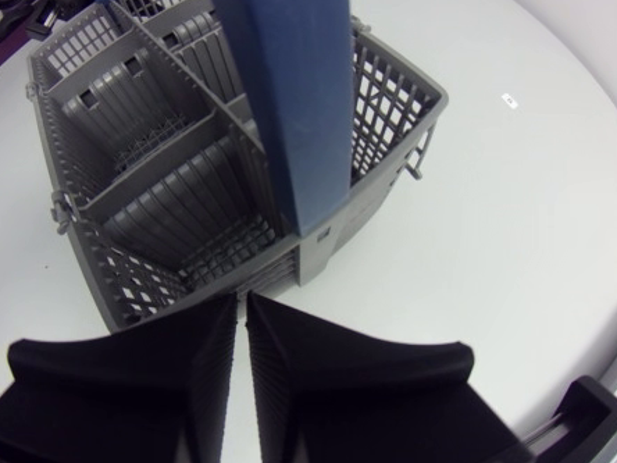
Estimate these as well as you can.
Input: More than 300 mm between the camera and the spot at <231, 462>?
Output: No.
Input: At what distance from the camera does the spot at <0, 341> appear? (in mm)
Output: 177
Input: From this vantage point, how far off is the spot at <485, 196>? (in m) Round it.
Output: 0.23
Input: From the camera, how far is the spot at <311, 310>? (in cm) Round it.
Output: 20
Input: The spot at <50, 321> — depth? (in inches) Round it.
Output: 7
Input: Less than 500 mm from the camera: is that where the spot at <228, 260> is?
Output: Yes.
